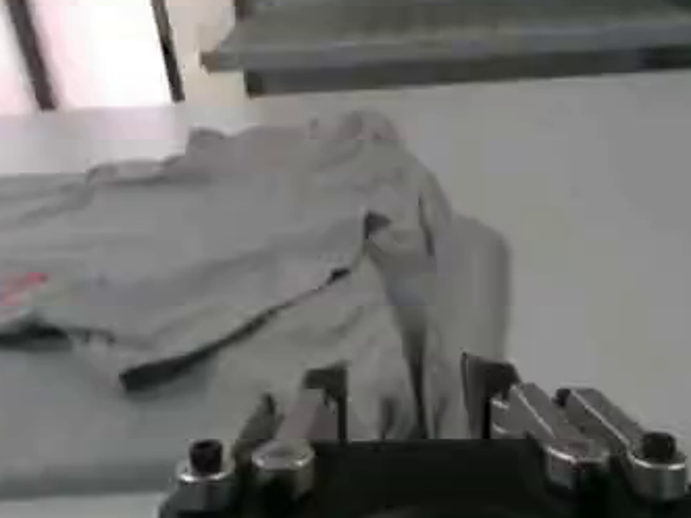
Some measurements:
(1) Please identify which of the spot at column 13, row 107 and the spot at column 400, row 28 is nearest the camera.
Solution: The spot at column 400, row 28
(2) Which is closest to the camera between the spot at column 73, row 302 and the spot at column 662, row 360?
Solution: The spot at column 662, row 360
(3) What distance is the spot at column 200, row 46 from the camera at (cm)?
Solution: 126.5 cm
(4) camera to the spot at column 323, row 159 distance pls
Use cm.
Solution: 51.7 cm
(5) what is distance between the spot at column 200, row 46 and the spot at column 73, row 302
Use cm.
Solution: 98.9 cm
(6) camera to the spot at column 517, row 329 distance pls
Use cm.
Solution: 32.5 cm
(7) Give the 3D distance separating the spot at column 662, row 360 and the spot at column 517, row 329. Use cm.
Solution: 6.6 cm
